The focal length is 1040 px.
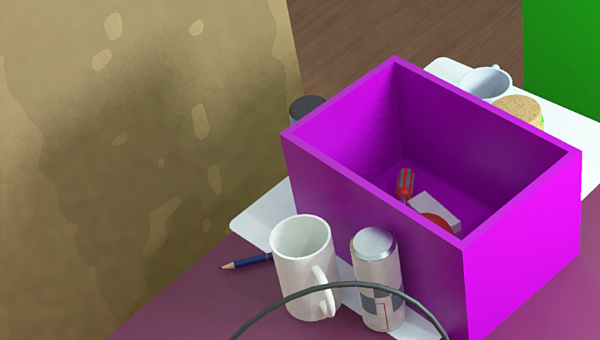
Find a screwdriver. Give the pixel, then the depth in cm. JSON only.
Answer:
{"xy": [405, 185], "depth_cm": 136.7}

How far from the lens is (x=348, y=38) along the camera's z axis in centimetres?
305.2

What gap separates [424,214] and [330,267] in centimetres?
13.9

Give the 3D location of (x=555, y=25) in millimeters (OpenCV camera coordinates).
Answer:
(429, -241, 1742)

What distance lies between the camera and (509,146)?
1255mm

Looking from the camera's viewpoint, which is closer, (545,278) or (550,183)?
(550,183)

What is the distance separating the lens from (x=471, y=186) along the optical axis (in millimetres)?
1369

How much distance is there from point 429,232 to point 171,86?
71.6cm

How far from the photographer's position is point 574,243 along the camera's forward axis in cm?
126.1

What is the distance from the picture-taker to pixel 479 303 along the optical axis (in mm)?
1166

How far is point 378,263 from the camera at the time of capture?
3.790 feet

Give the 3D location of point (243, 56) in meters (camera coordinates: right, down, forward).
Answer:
(-0.099, -0.198, 1.810)

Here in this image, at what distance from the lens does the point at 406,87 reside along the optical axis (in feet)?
4.458

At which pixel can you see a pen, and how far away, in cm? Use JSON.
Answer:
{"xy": [249, 261], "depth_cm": 135.0}

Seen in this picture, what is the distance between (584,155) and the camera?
1.408 meters

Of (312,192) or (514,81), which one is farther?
(514,81)

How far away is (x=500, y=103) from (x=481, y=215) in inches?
5.81

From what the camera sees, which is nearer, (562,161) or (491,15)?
(562,161)

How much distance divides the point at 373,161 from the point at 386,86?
0.371ft
